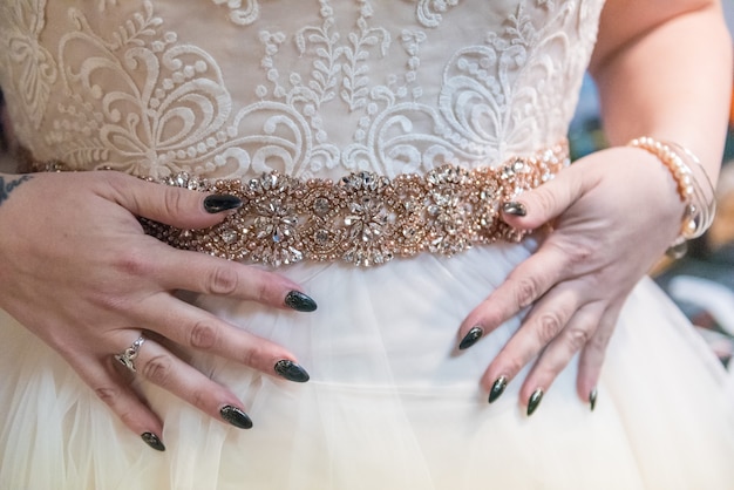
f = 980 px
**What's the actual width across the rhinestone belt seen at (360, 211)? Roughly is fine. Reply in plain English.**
The rhinestone belt seen at (360, 211) is approximately 5 cm in width.

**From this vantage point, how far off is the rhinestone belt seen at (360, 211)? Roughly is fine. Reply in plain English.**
Measured from the camera, the rhinestone belt seen at (360, 211) is 50 cm away.

